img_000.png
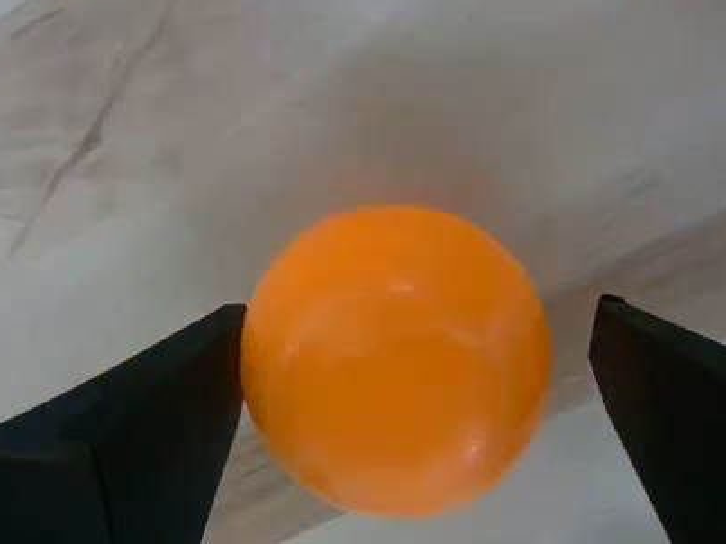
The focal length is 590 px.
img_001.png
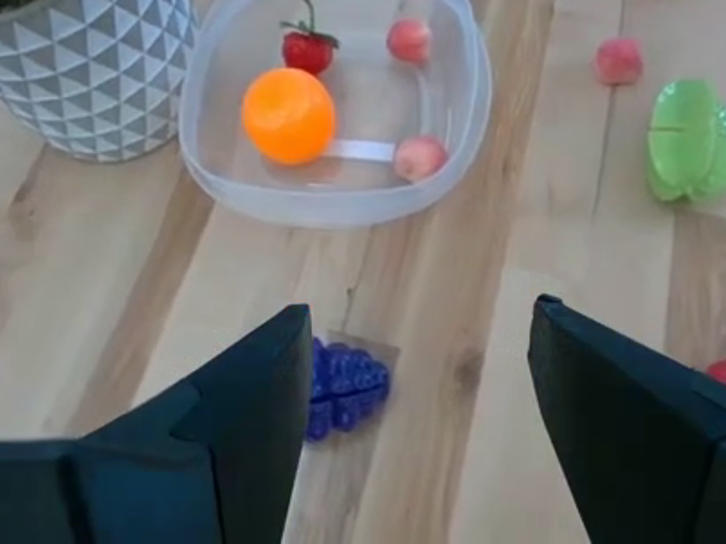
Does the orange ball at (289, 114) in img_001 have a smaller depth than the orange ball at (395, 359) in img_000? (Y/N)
N

